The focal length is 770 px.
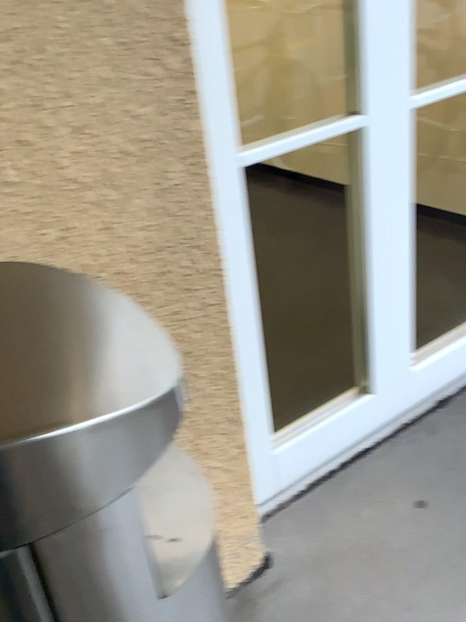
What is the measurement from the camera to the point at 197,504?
0.89 meters

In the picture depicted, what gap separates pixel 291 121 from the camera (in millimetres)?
4197

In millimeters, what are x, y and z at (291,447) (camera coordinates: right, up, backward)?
(151, -351, -1978)

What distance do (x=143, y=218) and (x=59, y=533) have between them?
0.74 m

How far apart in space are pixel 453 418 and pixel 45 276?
1633 millimetres

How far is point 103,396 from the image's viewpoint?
2.23 feet

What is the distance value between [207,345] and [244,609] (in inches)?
25.6

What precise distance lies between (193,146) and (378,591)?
3.50ft

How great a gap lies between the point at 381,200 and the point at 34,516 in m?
1.38

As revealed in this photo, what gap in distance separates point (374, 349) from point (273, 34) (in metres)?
2.60

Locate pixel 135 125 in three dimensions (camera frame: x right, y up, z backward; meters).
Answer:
(-0.16, 0.30, -1.26)

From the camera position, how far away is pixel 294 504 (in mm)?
1999

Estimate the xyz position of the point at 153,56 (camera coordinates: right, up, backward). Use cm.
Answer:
(-13, 41, -124)

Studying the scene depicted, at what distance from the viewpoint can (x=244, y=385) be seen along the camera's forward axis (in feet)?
5.42

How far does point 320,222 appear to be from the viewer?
376 cm

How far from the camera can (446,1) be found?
3.20 metres

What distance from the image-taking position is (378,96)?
1.76 metres

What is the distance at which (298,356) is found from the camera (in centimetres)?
264
